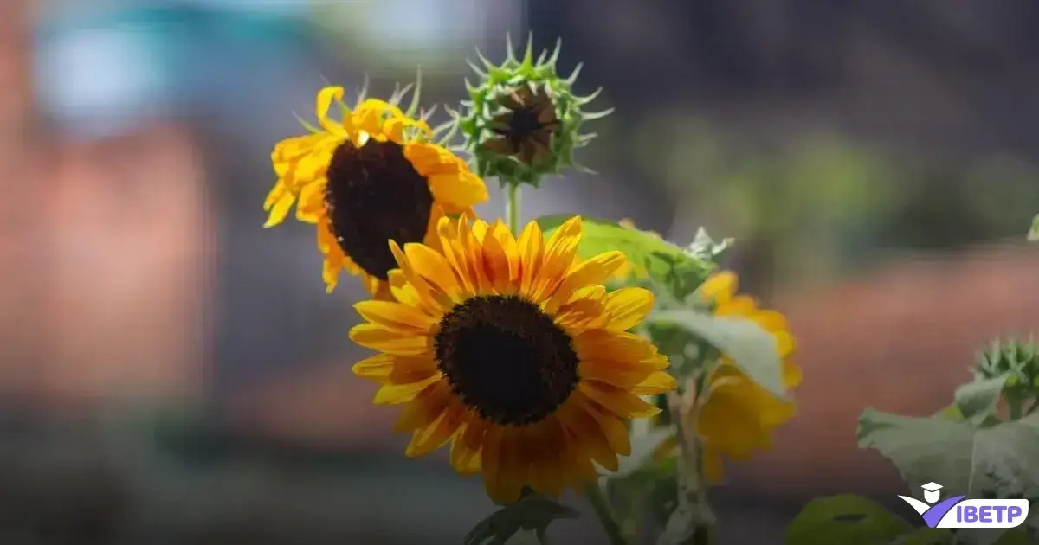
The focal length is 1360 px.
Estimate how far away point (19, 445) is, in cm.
73.7
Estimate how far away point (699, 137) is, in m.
0.66
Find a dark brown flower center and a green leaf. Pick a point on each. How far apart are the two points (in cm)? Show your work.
Dark brown flower center: at (506, 359), depth ≈ 52.6 cm
Green leaf: at (623, 242), depth ≈ 56.0 cm
Gap in the image plane ≈ 6.7 cm
Depth gap = 56.0 − 52.6 = 3.4 cm
Straight-line distance = √(gap in the image plane² + depth gap²) = √(6.7² + 3.4²) = 7.5 cm
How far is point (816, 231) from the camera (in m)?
0.65
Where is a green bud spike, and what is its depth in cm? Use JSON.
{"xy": [528, 103], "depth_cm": 54.0}
